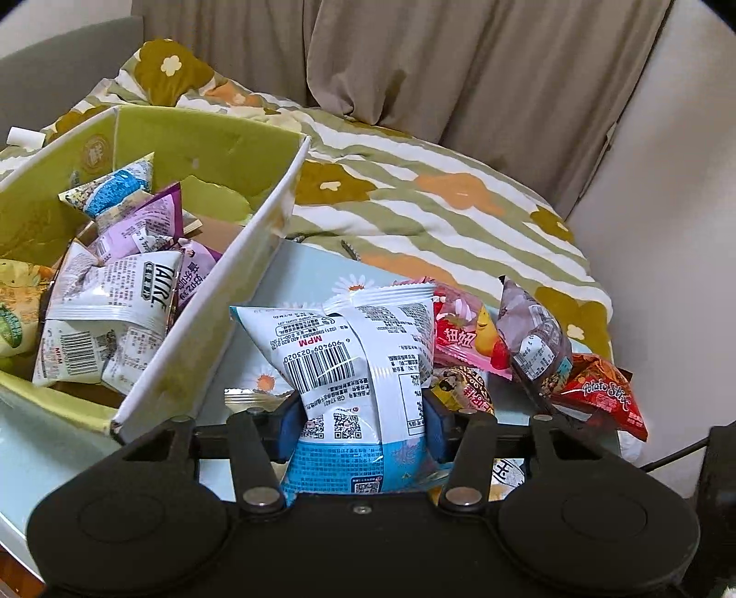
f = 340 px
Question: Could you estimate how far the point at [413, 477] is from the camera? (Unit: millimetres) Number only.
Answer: 129

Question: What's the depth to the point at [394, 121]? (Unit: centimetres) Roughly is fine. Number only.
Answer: 118

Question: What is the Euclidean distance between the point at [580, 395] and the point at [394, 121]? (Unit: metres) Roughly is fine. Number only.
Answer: 1.24

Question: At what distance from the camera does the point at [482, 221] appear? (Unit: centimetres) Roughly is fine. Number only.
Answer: 87

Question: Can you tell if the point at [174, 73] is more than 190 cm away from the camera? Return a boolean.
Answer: false

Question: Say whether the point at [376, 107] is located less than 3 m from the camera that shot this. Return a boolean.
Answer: true

